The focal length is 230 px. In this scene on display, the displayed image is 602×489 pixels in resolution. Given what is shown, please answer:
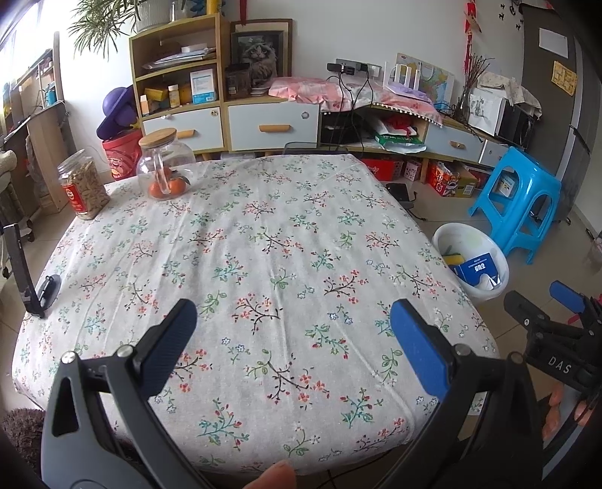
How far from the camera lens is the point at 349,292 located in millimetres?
276

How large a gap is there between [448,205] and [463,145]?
366 millimetres

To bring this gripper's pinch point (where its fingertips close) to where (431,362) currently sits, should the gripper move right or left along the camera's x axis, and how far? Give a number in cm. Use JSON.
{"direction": "right", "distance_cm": 5.2}

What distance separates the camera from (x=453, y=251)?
441mm

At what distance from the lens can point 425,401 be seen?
0.536 ft

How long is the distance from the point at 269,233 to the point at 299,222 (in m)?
0.05

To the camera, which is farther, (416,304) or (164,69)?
(164,69)

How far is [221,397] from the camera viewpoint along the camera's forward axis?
176 millimetres

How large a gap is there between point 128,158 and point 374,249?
112.2 cm

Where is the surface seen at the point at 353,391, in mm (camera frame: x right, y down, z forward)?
(60, 151, 184)

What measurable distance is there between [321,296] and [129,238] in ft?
1.09

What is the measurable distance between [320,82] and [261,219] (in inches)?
32.53

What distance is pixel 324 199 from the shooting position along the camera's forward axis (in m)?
0.43

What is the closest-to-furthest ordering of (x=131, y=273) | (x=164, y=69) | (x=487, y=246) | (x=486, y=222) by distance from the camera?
(x=131, y=273) < (x=487, y=246) < (x=164, y=69) < (x=486, y=222)

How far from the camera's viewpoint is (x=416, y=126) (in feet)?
3.15

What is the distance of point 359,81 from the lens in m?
0.87

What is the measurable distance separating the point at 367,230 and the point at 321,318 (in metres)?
0.18

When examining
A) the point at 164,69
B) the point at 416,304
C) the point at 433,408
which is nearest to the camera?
the point at 433,408

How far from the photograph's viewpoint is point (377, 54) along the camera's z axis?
0.87m

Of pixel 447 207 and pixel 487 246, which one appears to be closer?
pixel 487 246

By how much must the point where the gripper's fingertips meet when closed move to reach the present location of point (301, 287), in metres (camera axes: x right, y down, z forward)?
(0.011, 0.029, 0.152)

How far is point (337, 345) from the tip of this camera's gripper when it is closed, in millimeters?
133

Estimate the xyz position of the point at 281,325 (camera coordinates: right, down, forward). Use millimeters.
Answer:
(-11, 98, 242)

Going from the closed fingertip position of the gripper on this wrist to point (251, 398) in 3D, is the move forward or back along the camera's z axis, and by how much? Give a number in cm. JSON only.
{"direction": "forward", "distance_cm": 4.8}

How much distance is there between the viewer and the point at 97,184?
39.0cm

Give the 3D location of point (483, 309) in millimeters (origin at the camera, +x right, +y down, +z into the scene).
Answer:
(364, 138, 313)

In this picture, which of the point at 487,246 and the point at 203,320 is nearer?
the point at 203,320
